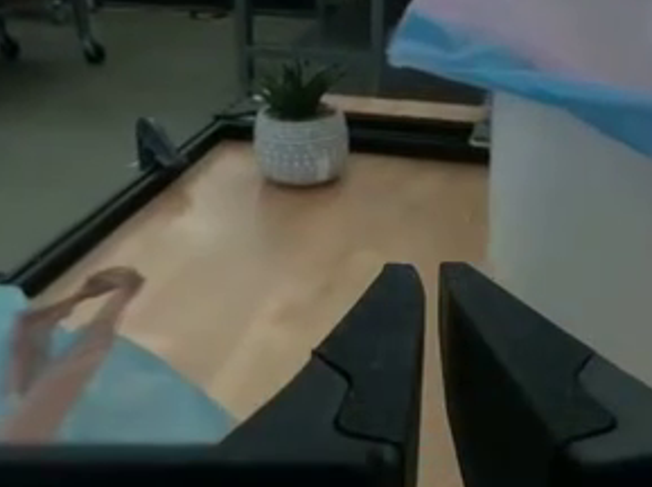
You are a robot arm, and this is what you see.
Q: how wide would u say the small potted plant is
Measure in inches. Reply in plain English.
A: Approximately 3.4 inches.
Q: Let me know the length of the small potted plant. Measure in inches. Reply in plain English.
A: around 5.0 inches
Q: Work out how far the small potted plant is from the camera's viewpoint. Measure in inches. Reply in plain English.
A: 28.1 inches from the camera.
